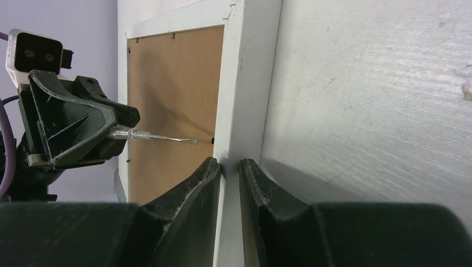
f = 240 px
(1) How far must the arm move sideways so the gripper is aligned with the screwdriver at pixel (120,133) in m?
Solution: left 0.099
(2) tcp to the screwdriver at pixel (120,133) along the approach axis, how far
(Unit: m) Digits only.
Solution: 0.057
